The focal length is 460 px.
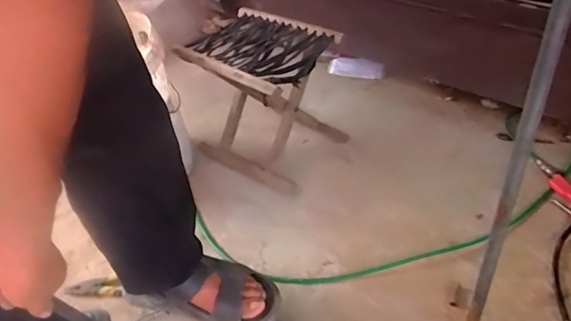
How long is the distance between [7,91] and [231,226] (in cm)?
70.3

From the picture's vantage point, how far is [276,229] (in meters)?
0.988

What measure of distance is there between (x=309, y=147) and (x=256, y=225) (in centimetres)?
28.5

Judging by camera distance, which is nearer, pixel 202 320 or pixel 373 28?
pixel 202 320

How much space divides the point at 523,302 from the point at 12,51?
33.49 inches

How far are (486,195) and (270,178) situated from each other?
0.494 metres

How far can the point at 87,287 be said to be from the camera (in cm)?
92.6

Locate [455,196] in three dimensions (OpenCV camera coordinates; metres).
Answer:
(0.395, 0.083, 1.054)

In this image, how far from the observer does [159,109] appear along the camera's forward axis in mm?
511

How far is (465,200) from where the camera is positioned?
1.026 meters

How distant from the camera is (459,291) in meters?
0.825

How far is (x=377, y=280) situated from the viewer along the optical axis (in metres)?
0.879

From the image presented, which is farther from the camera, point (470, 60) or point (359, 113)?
point (359, 113)

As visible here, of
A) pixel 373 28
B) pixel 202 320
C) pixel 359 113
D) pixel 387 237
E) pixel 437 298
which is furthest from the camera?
pixel 359 113

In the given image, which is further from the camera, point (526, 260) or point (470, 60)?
point (470, 60)

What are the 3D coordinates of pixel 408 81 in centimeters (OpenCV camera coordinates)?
(35.6, -22.9, 132.8)

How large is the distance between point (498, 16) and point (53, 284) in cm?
93.2

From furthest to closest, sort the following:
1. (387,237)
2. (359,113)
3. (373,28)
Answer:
(359,113) → (373,28) → (387,237)

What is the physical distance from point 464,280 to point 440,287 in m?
0.048

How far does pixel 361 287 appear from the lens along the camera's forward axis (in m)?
0.871

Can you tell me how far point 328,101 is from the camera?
139.8 centimetres

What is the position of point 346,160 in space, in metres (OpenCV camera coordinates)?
(0.155, -0.001, 1.156)

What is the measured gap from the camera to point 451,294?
2.712 feet
